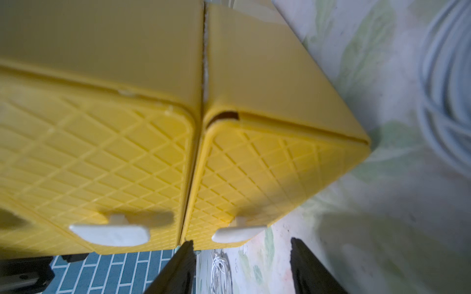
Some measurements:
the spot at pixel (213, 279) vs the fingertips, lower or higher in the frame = lower
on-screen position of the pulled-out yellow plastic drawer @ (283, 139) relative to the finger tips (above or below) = above
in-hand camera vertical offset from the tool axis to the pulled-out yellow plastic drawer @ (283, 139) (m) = up: 0.067
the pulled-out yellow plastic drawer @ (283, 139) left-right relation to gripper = right
